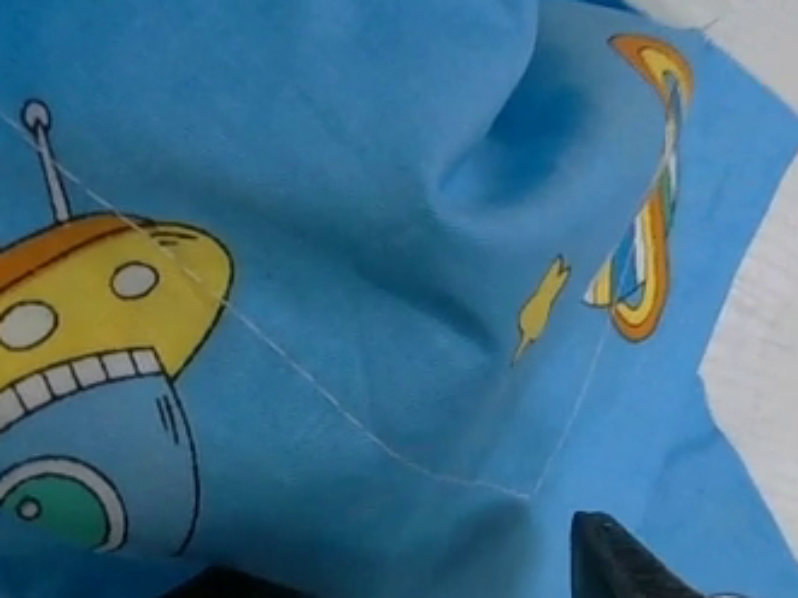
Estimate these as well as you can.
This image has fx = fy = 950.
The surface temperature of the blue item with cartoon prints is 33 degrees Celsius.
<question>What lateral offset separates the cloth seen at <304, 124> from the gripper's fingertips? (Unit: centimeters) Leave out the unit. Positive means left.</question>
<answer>+1.4</answer>
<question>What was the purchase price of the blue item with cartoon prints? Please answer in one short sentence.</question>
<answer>The purchase price cannot be determined from the photo.</answer>
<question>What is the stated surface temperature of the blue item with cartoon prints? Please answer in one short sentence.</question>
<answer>The stated surface temperature is 33 degrees Celsius.</answer>
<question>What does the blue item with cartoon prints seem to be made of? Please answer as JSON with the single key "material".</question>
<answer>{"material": "fabric"}</answer>
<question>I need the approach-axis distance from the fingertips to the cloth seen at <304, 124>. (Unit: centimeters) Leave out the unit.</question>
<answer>1.3</answer>
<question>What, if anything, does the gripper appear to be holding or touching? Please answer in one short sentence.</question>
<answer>The dark gripper tips are at or near the blue printed cloth, but no firm grasp is clearly visible.</answer>
